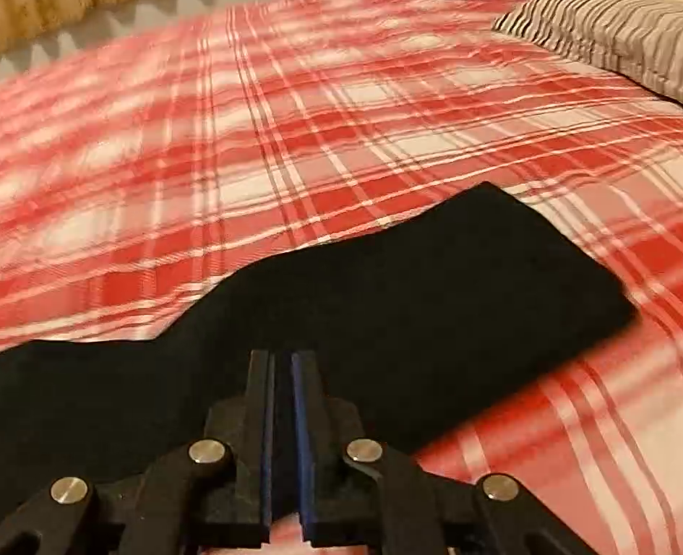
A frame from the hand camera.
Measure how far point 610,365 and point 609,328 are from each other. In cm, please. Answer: 2
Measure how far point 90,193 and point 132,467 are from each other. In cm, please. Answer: 33
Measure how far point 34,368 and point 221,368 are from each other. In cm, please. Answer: 13
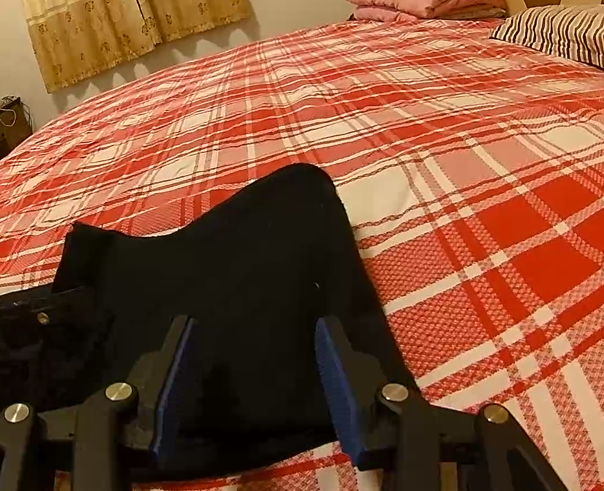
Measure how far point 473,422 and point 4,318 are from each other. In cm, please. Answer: 16
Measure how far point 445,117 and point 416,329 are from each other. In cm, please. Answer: 25
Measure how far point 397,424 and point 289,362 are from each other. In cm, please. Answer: 6
